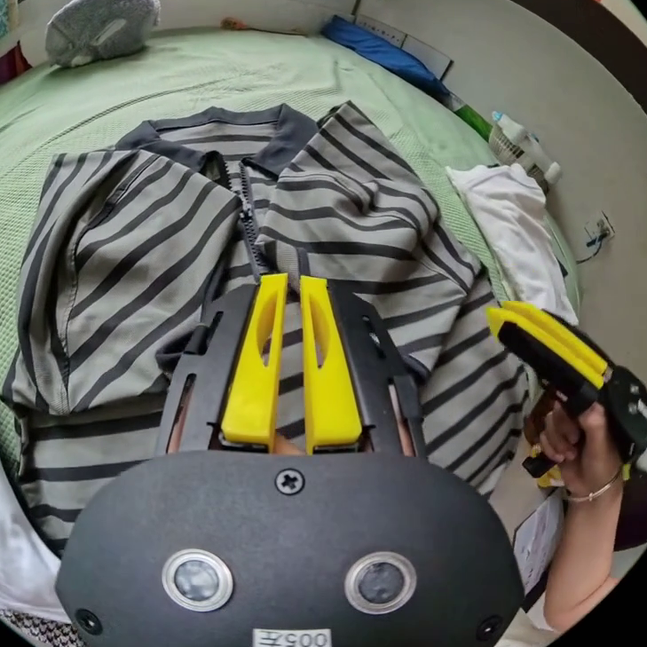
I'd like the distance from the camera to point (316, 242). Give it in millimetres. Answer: 240
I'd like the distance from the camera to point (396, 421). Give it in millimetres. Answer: 72
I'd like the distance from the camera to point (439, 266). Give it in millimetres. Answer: 287
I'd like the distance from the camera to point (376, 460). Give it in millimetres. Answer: 57
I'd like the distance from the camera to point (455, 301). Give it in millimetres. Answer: 273
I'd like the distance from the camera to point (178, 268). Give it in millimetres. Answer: 202
